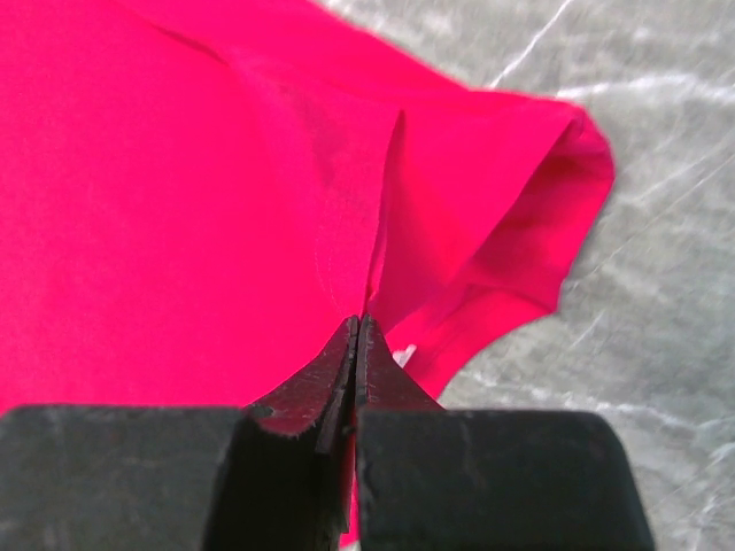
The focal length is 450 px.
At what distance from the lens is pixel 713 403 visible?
9.57 inches

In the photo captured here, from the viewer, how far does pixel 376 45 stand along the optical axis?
274mm

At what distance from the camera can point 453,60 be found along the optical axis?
269 mm

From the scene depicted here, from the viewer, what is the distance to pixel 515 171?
9.23 inches

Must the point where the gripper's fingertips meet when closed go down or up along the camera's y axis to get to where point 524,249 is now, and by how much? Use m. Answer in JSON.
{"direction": "up", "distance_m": 0.032}

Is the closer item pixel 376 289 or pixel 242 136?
pixel 376 289

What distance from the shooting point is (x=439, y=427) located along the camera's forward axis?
0.108 feet

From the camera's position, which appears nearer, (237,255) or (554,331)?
(554,331)

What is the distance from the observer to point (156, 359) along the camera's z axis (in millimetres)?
319

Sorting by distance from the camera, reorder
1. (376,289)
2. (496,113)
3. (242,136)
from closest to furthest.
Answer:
(376,289) → (496,113) → (242,136)

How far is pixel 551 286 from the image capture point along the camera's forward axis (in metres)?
0.251

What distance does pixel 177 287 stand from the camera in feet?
1.028

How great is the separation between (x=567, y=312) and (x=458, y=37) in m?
0.175

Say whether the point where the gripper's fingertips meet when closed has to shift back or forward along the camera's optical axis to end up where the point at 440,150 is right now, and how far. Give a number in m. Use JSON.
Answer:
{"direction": "forward", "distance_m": 0.099}

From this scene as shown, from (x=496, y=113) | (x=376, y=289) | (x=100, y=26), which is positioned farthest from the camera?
(x=100, y=26)

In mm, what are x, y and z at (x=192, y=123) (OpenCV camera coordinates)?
(-126, -102, 307)

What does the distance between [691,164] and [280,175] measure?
0.232 m

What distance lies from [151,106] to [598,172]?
0.295 meters

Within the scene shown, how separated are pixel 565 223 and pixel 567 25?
11.3cm

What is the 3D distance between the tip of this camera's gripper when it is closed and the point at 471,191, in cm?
12.2

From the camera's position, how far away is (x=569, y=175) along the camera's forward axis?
25.1 cm

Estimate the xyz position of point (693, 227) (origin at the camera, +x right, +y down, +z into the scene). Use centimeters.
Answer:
(17.2, -2.5, 24.3)

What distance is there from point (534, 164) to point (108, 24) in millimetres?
312

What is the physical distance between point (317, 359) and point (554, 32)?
9.73 inches

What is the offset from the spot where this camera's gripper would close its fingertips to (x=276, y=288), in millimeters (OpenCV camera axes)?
(-60, -8, 147)

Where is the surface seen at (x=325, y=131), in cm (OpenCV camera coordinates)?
(-2.8, -7.8, 24.8)

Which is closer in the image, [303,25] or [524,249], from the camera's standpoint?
[524,249]
